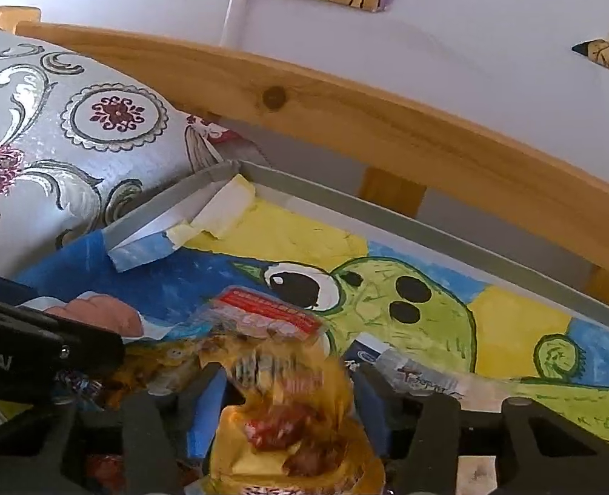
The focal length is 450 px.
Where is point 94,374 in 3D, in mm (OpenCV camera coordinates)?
(-68, 41, 133)

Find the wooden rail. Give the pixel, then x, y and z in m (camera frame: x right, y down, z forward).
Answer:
(407, 139), at (0.074, -0.078, 0.312)

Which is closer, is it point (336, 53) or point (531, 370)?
point (531, 370)

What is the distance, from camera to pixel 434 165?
0.31m

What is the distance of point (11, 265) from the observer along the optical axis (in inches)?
8.72

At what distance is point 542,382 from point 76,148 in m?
0.33

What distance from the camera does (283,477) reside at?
0.388 ft

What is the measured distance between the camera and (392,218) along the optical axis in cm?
31.9

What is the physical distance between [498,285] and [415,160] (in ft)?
0.35

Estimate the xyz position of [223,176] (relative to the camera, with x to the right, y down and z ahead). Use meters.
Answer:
(-0.061, -0.054, 0.336)

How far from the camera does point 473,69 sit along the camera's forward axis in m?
0.34

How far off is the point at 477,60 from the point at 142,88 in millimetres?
271

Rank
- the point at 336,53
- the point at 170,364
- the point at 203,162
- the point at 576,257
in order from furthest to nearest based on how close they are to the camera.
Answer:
the point at 336,53 > the point at 203,162 > the point at 576,257 > the point at 170,364

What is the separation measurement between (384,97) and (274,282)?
0.15 metres

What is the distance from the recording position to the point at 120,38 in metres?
0.37

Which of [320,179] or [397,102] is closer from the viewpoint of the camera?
[397,102]

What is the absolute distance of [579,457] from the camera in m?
0.06

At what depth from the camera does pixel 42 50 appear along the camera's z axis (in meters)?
0.30
